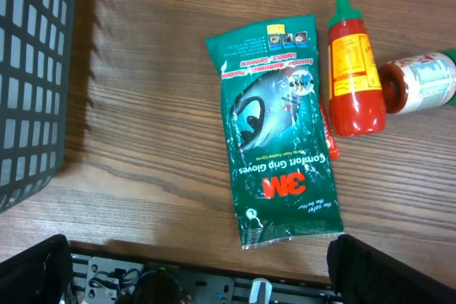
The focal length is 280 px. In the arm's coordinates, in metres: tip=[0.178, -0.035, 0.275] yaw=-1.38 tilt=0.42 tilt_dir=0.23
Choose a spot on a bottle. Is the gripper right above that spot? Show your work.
Bottle: pixel (356, 96)
Spot straight below the gripper: (207, 168)
Error right in the picture ~ 0.176 m
Error up in the picture ~ 0.092 m
Picture right, in the arm's axes = (cos(yaw), sin(yaw)) = (cos(-1.38), sin(-1.38)) = (0.190, -0.982)
Picture up, in the arm's axes = (-sin(yaw), cos(yaw)) = (0.982, 0.190)
Move = error right * picture right + error up * picture up = 0.176 * (0.190, -0.982) + 0.092 * (0.982, 0.190) = (0.124, -0.155) m
New position = tip + move = (0.178, -0.035) + (0.124, -0.155) = (0.302, -0.190) m
Length of the move = sqrt(0.124**2 + (-0.155)**2) = 0.198 m
Lined up (within 0.02 m)? 0.198 >= 0.02, so no
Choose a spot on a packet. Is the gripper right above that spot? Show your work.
Packet: pixel (264, 54)
Spot straight below the gripper: (207, 168)
Error right in the picture ~ 0.070 m
Error up in the picture ~ 0.146 m
Picture right, in the arm's axes = (cos(yaw), sin(yaw)) = (cos(-1.38), sin(-1.38)) = (0.190, -0.982)
Picture up, in the arm's axes = (-sin(yaw), cos(yaw)) = (0.982, 0.190)
Move = error right * picture right + error up * picture up = 0.070 * (0.190, -0.982) + 0.146 * (0.982, 0.190) = (0.157, -0.041) m
New position = tip + move = (0.178, -0.035) + (0.157, -0.041) = (0.335, -0.076) m
Length of the move = sqrt(0.157**2 + (-0.041)**2) = 0.162 m
Lined up (within 0.02 m)? 0.162 >= 0.02, so no
